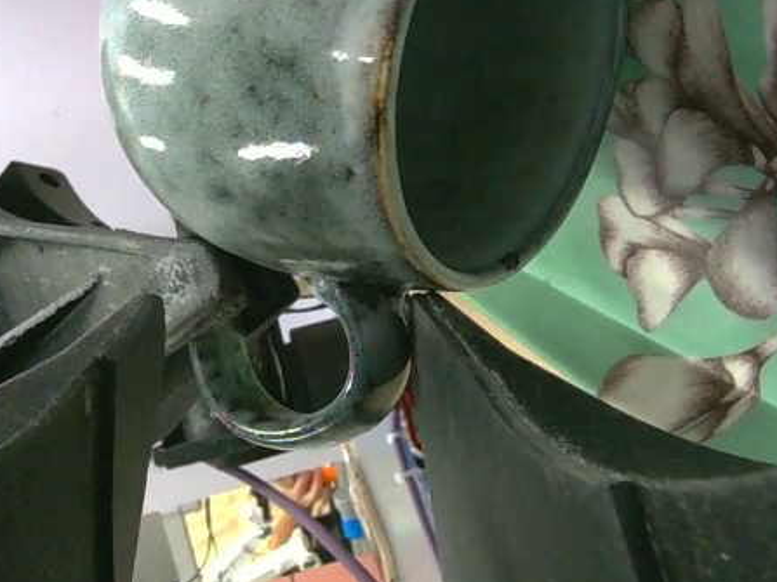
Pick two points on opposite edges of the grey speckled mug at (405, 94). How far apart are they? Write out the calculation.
Actual size ~ 10.3 cm
Edges: (143, 180), (623, 23)
Size in pixels = sqrt((623 - 143)**2 + (180 - 23)**2) = 505 px
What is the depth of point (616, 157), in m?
0.17
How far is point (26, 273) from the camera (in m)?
0.19
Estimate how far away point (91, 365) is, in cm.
10.2
